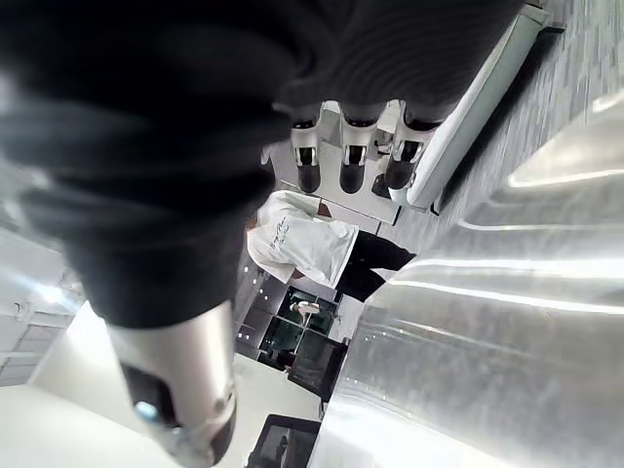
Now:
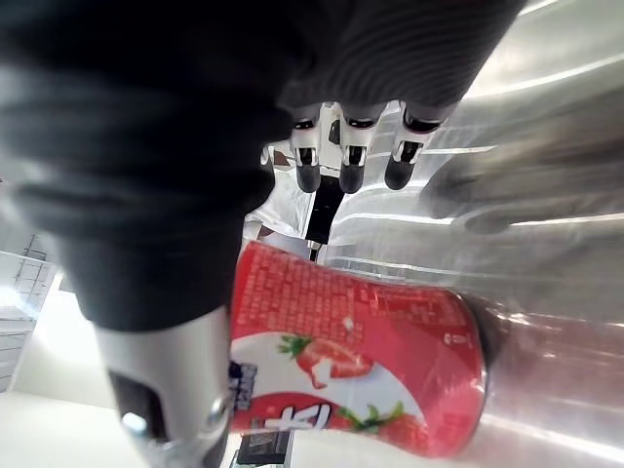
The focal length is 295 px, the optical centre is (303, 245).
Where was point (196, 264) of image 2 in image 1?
on the gripper
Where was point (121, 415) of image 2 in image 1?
on the gripper
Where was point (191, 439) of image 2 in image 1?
on the gripper
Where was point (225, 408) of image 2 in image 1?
on the gripper
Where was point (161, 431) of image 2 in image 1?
on the gripper
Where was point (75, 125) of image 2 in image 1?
on the gripper
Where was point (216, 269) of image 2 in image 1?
on the gripper
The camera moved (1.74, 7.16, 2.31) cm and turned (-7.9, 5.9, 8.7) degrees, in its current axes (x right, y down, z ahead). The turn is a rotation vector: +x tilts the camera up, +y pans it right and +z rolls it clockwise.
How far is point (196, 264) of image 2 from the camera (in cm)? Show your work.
Same point in image 1: it moves with the camera, so can't triangulate
Estimated depth ≈ 6.1 cm
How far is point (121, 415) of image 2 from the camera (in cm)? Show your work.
Same point in image 1: it moves with the camera, so can't triangulate
Estimated depth ≈ 7.4 cm
